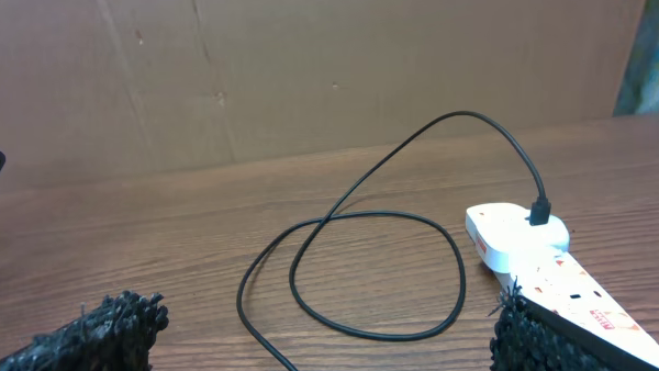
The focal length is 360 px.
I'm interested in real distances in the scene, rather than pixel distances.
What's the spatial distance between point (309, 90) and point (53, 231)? 0.442 metres
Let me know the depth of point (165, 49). 0.559 metres
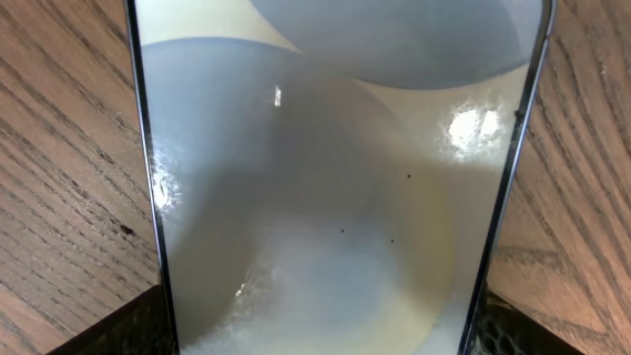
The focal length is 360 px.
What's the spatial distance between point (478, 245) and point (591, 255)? 0.034 metres
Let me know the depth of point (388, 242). 0.086 metres
